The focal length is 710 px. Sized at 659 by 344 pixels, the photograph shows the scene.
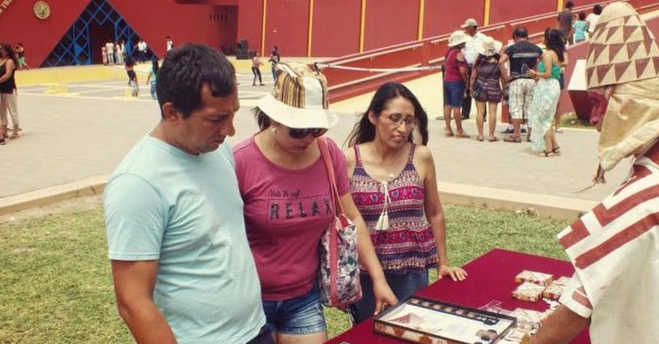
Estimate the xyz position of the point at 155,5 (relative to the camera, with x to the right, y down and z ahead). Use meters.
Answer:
(-8.32, -7.91, 33.96)

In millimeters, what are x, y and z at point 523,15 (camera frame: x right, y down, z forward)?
(9580, -7687, 35118)

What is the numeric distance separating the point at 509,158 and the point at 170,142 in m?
8.40

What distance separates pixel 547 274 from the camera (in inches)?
128

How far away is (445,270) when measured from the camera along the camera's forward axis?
337 centimetres

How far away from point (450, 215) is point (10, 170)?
20.1 ft

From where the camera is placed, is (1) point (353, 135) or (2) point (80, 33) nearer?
(1) point (353, 135)

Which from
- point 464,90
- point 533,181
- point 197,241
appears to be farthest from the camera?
point 464,90

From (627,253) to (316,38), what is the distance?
34898mm

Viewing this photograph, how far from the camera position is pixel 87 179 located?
8962 mm

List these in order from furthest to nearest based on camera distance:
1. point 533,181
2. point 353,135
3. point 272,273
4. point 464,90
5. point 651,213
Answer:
point 464,90 > point 533,181 > point 353,135 > point 272,273 > point 651,213

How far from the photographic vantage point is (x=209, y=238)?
219cm

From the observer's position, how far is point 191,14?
3574cm

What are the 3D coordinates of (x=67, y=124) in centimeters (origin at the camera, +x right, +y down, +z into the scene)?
(-536, -97, 1458)

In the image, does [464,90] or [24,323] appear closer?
[24,323]

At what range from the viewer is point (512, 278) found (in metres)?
3.26

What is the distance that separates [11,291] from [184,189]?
3.78 meters

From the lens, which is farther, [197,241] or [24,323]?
[24,323]

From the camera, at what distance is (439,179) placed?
28.4ft

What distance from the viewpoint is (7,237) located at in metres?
6.68

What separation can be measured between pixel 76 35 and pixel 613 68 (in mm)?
33662

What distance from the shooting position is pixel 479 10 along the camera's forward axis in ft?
114

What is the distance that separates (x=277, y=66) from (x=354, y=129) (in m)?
1.06
